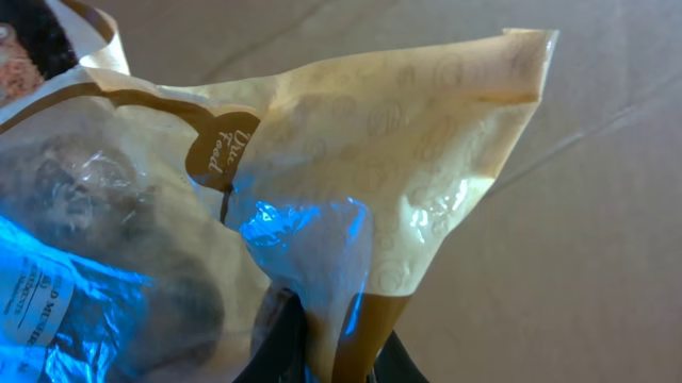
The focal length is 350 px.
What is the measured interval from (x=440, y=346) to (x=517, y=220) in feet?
0.347

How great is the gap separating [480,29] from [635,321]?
271 millimetres

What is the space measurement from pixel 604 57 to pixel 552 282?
0.497 feet

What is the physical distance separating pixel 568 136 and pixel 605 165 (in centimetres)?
3.8

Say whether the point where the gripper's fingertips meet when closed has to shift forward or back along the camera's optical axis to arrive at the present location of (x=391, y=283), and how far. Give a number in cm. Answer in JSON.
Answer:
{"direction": "back", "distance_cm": 3.0}

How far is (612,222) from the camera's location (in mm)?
238

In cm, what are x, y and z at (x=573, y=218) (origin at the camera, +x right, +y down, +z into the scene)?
(15.9, 1.9, 23.2)

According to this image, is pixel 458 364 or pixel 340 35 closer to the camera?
pixel 340 35

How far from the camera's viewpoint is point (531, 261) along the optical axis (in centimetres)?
23.7

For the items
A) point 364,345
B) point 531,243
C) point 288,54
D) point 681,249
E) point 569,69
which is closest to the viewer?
point 364,345

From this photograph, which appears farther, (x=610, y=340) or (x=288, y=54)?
(x=610, y=340)

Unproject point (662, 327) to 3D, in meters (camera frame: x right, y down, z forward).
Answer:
(0.268, 0.113, 0.283)

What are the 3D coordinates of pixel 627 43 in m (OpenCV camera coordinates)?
(0.166, -0.084, 0.196)

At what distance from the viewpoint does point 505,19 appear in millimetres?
180

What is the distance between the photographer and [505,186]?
0.703 feet

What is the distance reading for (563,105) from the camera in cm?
20.3

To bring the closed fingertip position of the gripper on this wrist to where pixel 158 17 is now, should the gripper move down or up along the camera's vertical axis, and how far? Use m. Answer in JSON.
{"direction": "up", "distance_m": 0.117}

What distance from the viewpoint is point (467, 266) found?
230 millimetres

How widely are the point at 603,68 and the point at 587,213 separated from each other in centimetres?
9.4

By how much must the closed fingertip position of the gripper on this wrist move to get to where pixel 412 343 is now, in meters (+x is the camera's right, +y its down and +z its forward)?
(0.053, 0.073, 0.149)

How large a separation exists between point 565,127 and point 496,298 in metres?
0.123

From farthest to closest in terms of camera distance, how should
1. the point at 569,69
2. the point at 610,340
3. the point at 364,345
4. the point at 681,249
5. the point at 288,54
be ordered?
the point at 610,340
the point at 681,249
the point at 569,69
the point at 288,54
the point at 364,345

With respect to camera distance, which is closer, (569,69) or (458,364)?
(569,69)

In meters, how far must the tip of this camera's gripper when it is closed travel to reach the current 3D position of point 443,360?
0.200

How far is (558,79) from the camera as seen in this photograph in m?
0.197

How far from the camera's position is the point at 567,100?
20.2cm

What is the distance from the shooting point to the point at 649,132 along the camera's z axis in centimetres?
21.9
